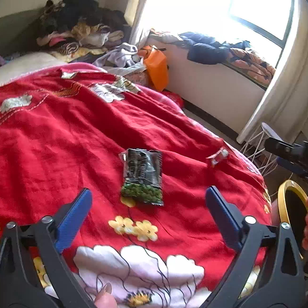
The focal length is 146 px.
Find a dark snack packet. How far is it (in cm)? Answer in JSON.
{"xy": [143, 176], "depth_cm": 17.2}
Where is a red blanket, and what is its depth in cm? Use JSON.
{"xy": [57, 142], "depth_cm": 18.7}
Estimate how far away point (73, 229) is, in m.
0.074
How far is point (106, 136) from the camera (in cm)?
23.0
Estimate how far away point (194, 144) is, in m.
0.262
